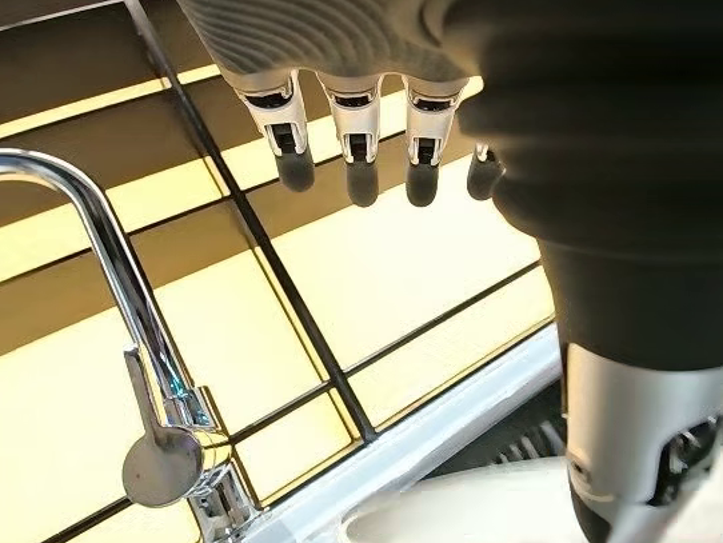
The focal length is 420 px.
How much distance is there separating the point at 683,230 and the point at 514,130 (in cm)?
2.6

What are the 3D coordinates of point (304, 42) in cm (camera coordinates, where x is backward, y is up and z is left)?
(-8.1, 4.3, 1.0)

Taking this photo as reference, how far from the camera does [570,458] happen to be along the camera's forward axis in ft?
0.298

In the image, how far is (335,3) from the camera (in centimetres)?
6.8

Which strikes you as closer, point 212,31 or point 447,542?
point 212,31

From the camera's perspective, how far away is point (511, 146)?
0.061m

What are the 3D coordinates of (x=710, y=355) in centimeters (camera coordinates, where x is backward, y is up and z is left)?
(-6.3, -1.3, -5.5)

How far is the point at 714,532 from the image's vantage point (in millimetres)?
110

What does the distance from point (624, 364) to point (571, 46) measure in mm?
52

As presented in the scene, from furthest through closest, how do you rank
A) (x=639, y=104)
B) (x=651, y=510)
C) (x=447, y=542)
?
(x=447, y=542) → (x=651, y=510) → (x=639, y=104)

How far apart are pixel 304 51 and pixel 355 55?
0.033 ft

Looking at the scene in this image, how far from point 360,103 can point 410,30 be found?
80 millimetres

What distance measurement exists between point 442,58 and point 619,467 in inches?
3.44

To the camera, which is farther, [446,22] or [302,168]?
[302,168]

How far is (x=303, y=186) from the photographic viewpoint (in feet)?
0.592

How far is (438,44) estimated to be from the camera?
0.213ft

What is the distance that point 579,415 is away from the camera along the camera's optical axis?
82mm

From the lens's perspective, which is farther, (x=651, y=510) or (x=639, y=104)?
(x=651, y=510)

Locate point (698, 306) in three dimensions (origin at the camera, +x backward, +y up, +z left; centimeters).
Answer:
(-5.9, -0.5, -5.0)

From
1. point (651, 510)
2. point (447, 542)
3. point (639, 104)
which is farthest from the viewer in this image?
point (447, 542)

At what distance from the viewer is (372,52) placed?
0.081 meters

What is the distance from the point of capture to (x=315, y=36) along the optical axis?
78 mm
